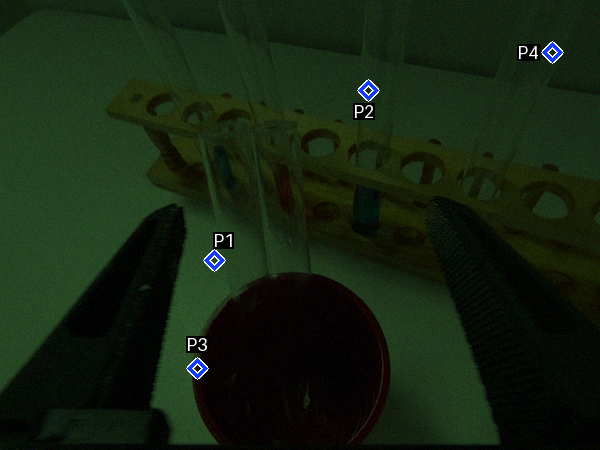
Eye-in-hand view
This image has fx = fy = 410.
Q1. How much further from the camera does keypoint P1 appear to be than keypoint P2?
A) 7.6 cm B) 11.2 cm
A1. B

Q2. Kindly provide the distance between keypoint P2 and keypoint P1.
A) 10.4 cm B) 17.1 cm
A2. B

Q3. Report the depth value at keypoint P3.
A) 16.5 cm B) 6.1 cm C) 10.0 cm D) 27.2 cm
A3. A

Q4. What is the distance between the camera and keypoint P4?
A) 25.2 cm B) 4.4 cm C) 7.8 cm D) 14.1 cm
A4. D

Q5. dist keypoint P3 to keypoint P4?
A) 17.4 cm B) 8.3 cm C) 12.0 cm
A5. A

